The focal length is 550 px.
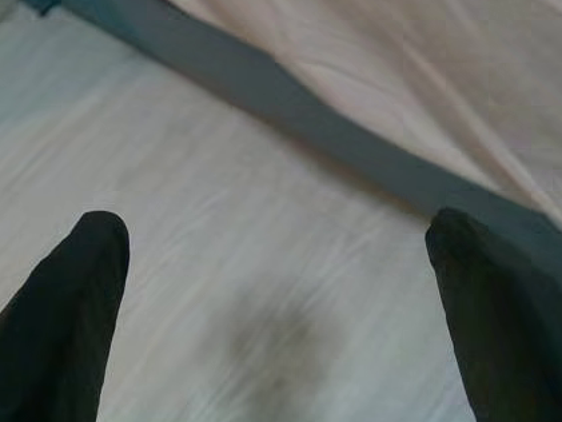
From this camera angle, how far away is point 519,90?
0.30m

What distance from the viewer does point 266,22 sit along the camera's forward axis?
1.324 feet

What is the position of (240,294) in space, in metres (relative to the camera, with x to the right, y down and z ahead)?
(-0.046, 0.094, 0.626)

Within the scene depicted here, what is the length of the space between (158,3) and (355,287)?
36.6 centimetres

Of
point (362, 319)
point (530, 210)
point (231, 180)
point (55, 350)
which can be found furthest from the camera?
point (231, 180)

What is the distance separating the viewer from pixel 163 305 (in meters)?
0.64

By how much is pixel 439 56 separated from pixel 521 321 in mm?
276

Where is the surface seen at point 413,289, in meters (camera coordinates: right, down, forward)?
(0.137, 0.081, 0.592)

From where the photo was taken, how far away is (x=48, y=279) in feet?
0.25

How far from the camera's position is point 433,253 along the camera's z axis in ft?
0.36

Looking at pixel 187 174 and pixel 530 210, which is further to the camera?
pixel 187 174

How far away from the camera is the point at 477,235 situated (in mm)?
94

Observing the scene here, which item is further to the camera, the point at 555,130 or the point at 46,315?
the point at 555,130

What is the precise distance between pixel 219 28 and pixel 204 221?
0.26m

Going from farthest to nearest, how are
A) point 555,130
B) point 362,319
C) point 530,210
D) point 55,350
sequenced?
point 362,319 → point 530,210 → point 555,130 → point 55,350

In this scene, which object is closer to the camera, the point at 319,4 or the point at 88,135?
the point at 319,4

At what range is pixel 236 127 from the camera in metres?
0.71

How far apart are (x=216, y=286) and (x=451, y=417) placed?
274 millimetres

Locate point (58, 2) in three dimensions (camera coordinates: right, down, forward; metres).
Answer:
(-0.378, -0.355, 0.874)

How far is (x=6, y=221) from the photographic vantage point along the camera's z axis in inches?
28.87

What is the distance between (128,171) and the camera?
725 mm

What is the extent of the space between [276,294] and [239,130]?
0.739 ft

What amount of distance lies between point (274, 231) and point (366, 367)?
0.18m
